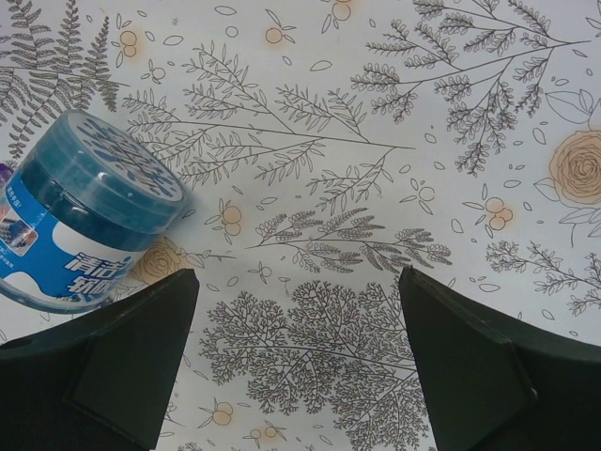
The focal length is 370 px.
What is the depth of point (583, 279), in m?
0.20
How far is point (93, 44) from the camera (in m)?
0.20
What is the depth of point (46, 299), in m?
0.15
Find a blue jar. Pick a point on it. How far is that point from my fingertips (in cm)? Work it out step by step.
Where the fingertips would meet: at (297, 277), depth ≈ 14.9 cm
Blue jar: at (88, 201), depth ≈ 14.3 cm
Forward = object depth − fingertip depth = 14.3 − 14.9 = -0.6 cm
Right of the fingertips ≈ -8.2 cm
Down from the fingertips ≈ -3.0 cm
Total distance = √(forward² + right² + down²) = √((-0.6)² + (-8.2)² + (-3.0)²) = 8.8 cm
